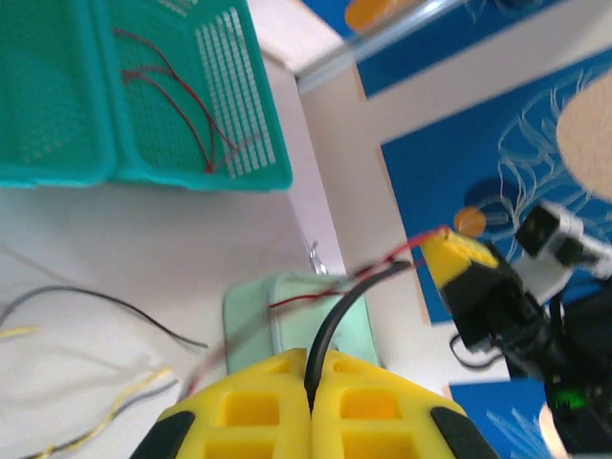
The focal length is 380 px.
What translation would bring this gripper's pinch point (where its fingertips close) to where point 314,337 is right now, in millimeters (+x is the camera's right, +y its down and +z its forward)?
(8, 110, 409)

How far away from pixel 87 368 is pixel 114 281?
0.087 metres

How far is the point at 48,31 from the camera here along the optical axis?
0.337 m

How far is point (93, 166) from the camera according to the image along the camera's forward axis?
11.71 inches

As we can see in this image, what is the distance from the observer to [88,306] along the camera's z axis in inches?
14.29

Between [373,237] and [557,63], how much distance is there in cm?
48.2

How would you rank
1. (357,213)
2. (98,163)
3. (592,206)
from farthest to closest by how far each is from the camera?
(357,213), (592,206), (98,163)

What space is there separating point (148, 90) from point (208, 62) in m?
0.129

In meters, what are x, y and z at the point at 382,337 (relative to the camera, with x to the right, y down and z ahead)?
(0.174, 0.247, 0.857)

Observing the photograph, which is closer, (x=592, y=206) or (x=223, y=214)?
(x=223, y=214)

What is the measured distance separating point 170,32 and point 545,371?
64.3 centimetres

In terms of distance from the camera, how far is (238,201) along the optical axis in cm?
59.1

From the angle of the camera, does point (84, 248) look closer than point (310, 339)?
Yes

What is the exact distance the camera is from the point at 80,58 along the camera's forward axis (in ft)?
1.046

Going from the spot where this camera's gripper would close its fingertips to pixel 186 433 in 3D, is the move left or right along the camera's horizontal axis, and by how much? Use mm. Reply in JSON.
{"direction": "left", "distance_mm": 20}

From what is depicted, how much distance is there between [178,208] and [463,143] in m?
0.579

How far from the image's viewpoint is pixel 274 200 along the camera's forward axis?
67.4 cm

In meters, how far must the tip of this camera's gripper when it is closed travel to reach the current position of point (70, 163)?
0.311

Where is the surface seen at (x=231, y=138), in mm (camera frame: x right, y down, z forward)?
(-113, -138, 570)

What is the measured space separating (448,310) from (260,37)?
68.6cm

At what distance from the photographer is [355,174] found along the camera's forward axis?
0.892 metres

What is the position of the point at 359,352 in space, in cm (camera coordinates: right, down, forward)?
(8.3, 19.4, 59.1)

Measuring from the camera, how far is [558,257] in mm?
306

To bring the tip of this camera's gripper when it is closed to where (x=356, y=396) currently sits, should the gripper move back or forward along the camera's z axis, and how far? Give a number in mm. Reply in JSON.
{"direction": "back", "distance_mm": 22}

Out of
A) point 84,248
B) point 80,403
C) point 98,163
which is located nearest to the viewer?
point 98,163

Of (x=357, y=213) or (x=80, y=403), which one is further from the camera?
(x=357, y=213)

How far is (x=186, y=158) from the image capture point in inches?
20.58
